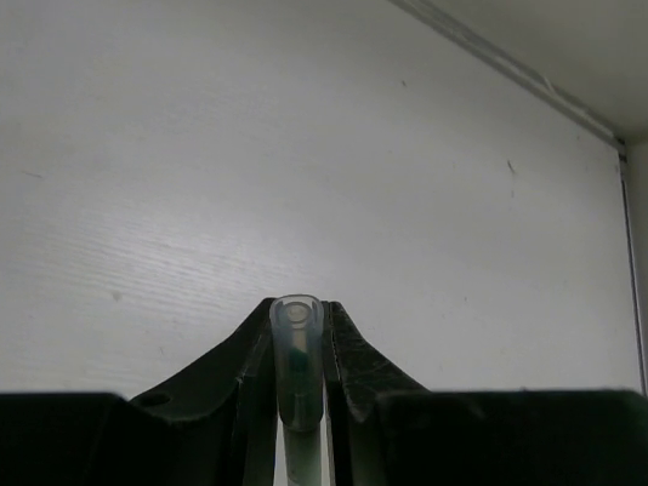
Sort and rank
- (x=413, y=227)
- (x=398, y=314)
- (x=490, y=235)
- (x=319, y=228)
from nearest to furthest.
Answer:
(x=319, y=228), (x=398, y=314), (x=413, y=227), (x=490, y=235)

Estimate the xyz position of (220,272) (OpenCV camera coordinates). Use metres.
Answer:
(-0.069, 0.019, 0.314)

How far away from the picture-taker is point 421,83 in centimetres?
47.6

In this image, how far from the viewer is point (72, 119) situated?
28.2 centimetres

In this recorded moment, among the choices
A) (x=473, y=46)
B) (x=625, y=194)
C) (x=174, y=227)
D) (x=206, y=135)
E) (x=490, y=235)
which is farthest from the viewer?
(x=625, y=194)

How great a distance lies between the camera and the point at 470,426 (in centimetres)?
3.3

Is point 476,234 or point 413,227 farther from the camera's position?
point 476,234

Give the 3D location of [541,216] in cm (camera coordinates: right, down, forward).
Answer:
(25.1, -3.1, 54.9)

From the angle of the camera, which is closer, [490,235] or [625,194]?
[490,235]

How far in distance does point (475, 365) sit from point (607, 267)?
0.992ft

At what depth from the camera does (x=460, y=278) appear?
1.466 feet

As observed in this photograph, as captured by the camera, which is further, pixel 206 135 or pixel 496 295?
pixel 496 295

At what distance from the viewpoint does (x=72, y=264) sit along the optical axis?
0.27 metres

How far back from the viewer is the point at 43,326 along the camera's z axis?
251 millimetres

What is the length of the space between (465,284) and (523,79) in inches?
11.95

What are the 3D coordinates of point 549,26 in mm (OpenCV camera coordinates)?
(257, -248, 547)

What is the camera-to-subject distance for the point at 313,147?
381 millimetres

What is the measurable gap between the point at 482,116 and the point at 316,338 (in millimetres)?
463

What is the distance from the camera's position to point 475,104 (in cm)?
52.0

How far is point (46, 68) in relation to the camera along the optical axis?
0.28 meters

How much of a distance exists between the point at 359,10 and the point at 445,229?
8.67 inches

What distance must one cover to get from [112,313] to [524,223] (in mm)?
433

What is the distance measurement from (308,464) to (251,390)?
0.07 metres
